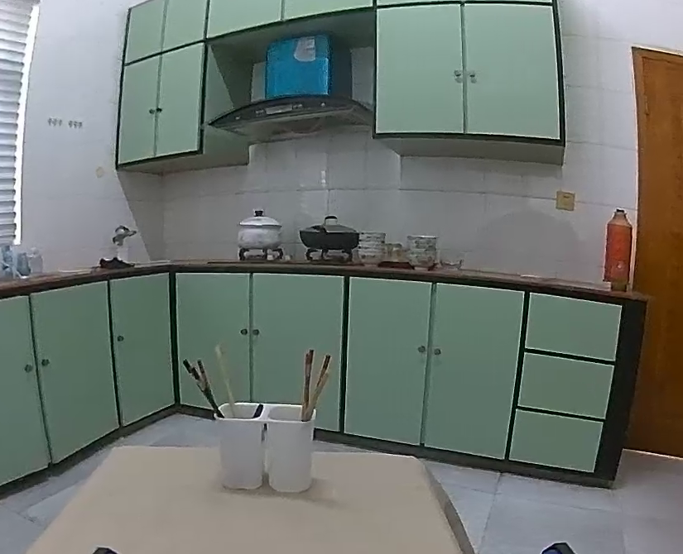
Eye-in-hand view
<question>Tell me the distance from the viewpoint to the surface at [238, 345].</question>
<answer>2.35 metres</answer>
<question>Tell me the distance from the viewpoint to the surface at [658, 451].</question>
<answer>2.11 metres</answer>
<question>Tell me the distance from the viewpoint to the surface at [460, 443].</question>
<answer>1.97 metres</answer>
<question>Tell me the distance from the viewpoint to the surface at [346, 342].</question>
<answer>2.14 metres</answer>
<question>Tell me the distance from the viewpoint to the surface at [216, 18].</question>
<answer>2.43 metres</answer>
<question>Tell me the distance from the viewpoint to the surface at [439, 4].</question>
<answer>2.00 metres</answer>
<question>At what distance from the camera does the surface at [546, 65] appear?</question>
<answer>1.85 metres</answer>
